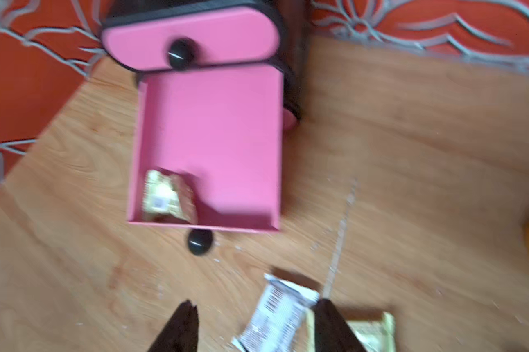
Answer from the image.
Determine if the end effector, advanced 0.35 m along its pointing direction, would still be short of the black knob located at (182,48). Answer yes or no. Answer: No
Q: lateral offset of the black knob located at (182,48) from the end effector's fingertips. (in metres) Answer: 0.069 m to the left
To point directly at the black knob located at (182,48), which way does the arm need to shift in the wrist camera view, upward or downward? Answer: Up
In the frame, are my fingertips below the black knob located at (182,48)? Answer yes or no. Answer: Yes
